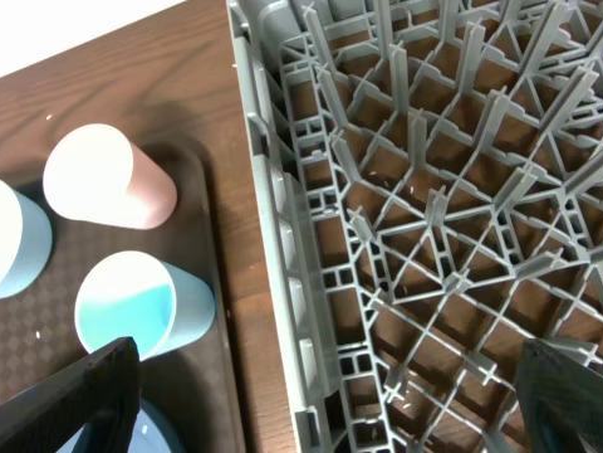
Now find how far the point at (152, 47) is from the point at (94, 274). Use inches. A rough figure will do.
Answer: About 11 inches, straight-line.
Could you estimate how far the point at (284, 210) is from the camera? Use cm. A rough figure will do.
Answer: The point at (284, 210) sits about 28 centimeters away.
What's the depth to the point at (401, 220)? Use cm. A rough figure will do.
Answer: That's 32 centimeters.
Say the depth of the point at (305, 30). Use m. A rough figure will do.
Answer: Roughly 0.38 meters from the viewpoint.
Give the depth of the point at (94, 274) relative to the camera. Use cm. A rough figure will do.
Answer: About 30 centimeters.
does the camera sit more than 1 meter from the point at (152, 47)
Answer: No
